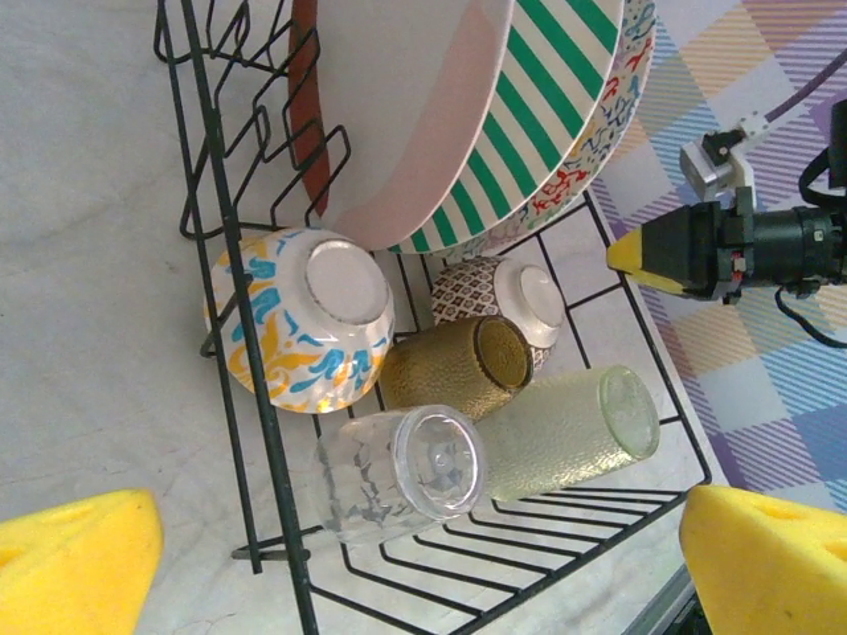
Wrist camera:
(1) Tell me the along-axis distance from the gripper's tips to the green-striped plate located at x=560, y=49. Measure in mm. Digits only.
Solution: 236
(2) State the lateral offset of the green-striped plate located at x=560, y=49 with respect to the gripper tips. Measure in mm.
Solution: 75 to the right
(3) Find the gripper-frame vertical offset from the pointing axis to the green-striped plate located at x=560, y=49. Measure in mm.
Solution: 81 up
